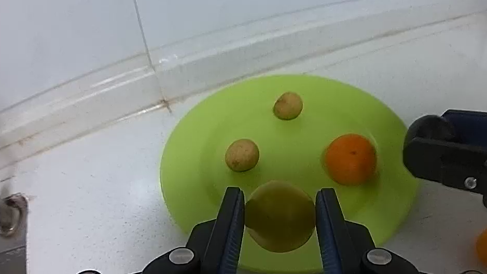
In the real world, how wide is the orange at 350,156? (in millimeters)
Looks like 41 mm.

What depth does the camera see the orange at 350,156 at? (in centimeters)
Maybe 23.4 cm.

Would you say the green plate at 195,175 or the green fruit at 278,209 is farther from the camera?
The green plate.

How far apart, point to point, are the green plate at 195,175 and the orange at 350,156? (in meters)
It's about 0.126 m.

